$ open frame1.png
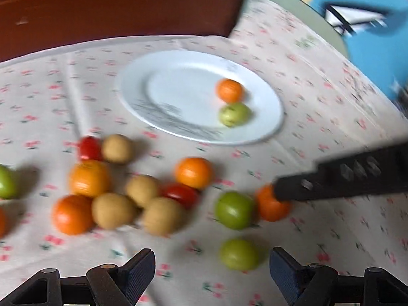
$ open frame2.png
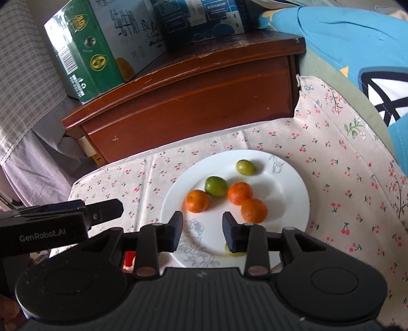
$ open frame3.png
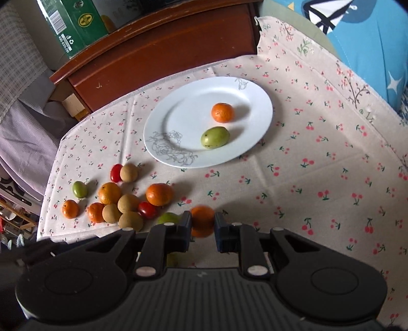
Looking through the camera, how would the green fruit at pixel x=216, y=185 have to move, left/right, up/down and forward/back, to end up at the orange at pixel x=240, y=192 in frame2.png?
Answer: right: 3.0 centimeters, down: 0.8 centimeters and back: 2.0 centimeters
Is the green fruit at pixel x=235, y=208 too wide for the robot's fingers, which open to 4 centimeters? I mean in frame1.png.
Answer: no
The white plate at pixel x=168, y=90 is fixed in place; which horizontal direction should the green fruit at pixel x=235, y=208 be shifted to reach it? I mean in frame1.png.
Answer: left
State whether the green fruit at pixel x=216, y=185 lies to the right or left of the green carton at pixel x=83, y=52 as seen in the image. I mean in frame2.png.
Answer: right
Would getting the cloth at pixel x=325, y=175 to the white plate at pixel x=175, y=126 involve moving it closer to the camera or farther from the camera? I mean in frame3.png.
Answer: farther
